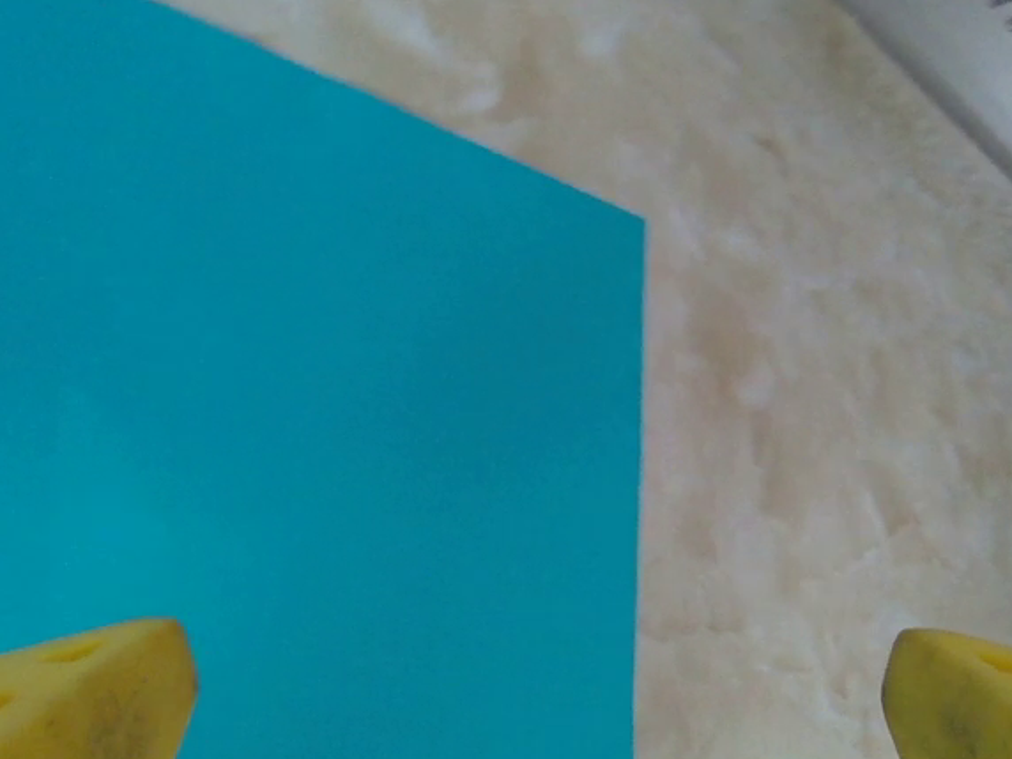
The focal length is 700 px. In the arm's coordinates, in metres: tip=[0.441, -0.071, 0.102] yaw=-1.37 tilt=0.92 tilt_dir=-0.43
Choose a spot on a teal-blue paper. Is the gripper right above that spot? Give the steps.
Teal-blue paper: at (310, 347)
Spot straight below the gripper: (314, 625)
Gap right in the picture: about -0.007 m
Gap up in the picture: about 0.064 m
Picture right, in the arm's axes = (cos(yaw), sin(yaw)) = (cos(-1.37), sin(-1.37)) = (0.199, -0.980)
Picture up, in the arm's axes = (-sin(yaw), cos(yaw)) = (0.980, 0.199)
Move = gap right * picture right + gap up * picture up = -0.007 * (0.199, -0.980) + 0.064 * (0.980, 0.199) = (0.061, 0.020) m
Goal = tip + move = (0.441, -0.071) + (0.061, 0.020) = (0.502, -0.051) m
Length of the move = sqrt(0.061^2 + 0.020^2) = 0.064 m
Lined up (within 0.02 m)? 0.064 >= 0.02, so no
